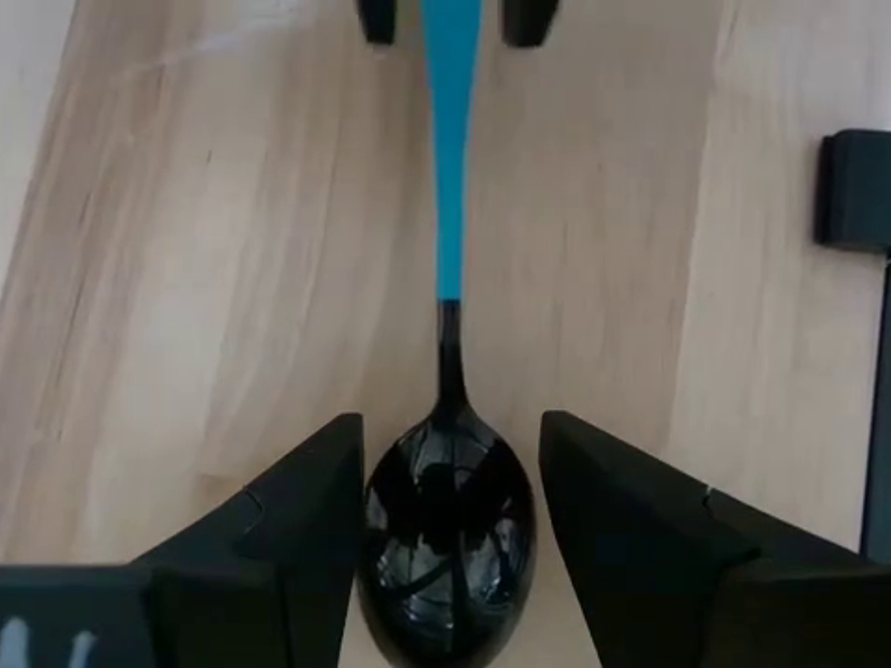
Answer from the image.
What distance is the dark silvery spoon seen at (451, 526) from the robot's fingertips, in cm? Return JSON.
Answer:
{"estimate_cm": 1.4}
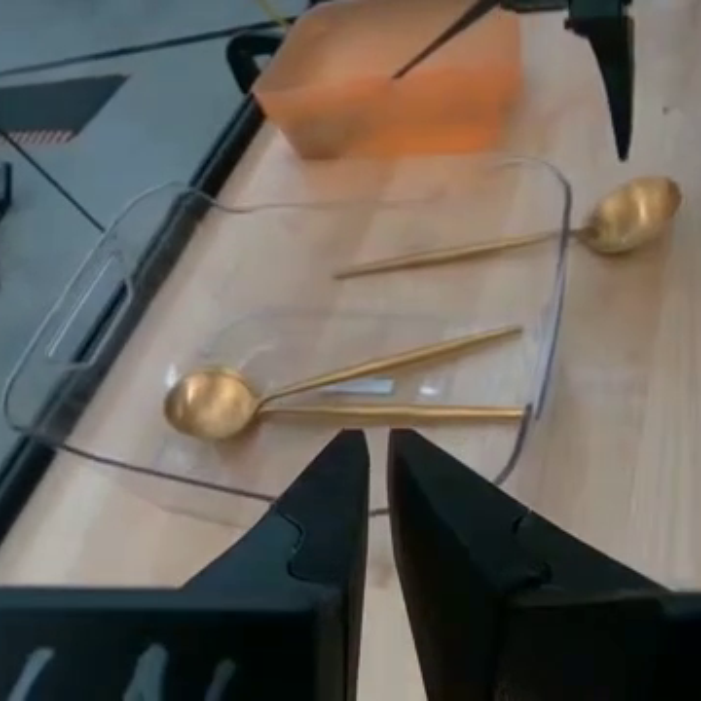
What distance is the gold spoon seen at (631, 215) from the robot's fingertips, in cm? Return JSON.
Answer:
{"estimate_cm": 29.8}
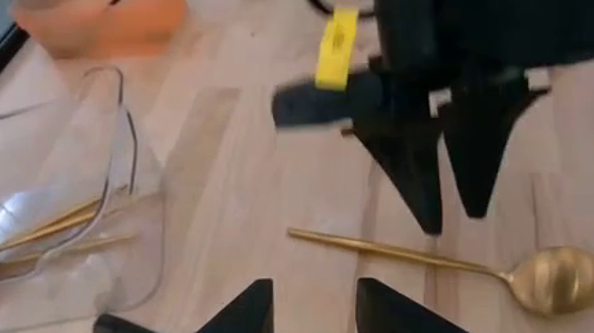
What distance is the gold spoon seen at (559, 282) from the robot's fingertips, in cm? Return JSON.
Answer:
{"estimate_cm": 22.3}
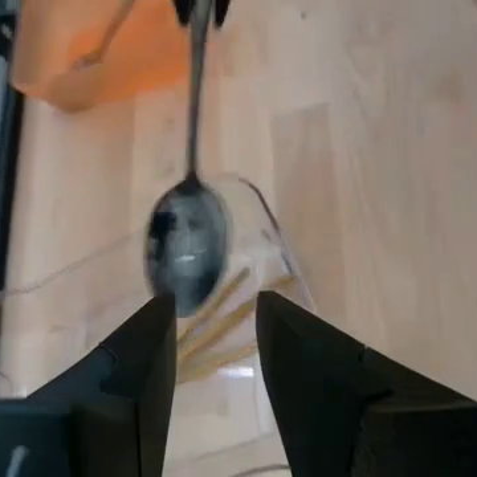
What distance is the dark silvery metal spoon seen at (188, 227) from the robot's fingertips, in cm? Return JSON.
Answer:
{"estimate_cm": 10.5}
